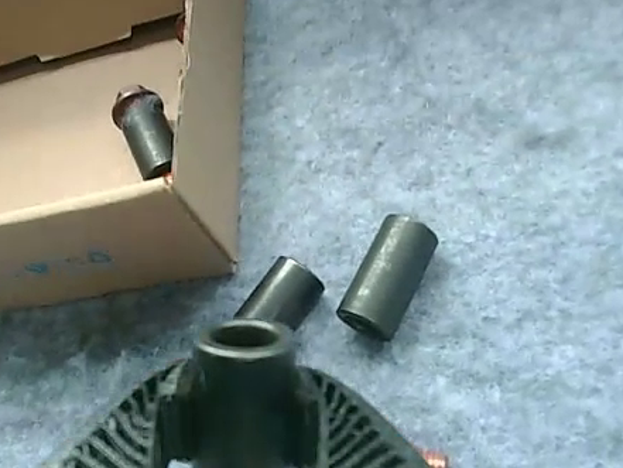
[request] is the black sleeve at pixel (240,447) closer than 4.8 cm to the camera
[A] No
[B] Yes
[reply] A
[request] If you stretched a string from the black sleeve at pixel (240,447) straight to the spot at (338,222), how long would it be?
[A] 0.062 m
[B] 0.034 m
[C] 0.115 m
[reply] C
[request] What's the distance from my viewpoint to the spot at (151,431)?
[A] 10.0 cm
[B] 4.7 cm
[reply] A
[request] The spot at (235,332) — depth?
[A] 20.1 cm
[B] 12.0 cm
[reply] B
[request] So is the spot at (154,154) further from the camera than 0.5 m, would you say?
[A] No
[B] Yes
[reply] A
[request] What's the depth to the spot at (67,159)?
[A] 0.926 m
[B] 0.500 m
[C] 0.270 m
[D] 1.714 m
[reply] C
